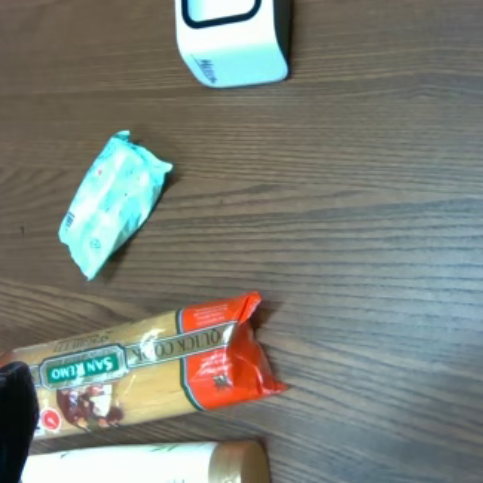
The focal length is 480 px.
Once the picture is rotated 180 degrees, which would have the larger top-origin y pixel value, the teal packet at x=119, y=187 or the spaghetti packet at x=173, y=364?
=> the teal packet
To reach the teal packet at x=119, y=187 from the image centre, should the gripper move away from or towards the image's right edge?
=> away from
